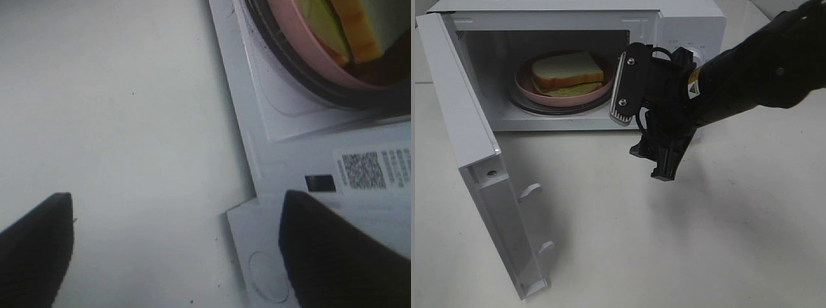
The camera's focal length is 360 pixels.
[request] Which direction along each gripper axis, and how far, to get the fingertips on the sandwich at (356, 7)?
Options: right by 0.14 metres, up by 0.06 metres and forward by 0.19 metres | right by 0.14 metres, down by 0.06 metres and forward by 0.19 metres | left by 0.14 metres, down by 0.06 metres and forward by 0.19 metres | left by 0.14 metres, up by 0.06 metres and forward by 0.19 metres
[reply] right by 0.14 metres, up by 0.06 metres and forward by 0.19 metres
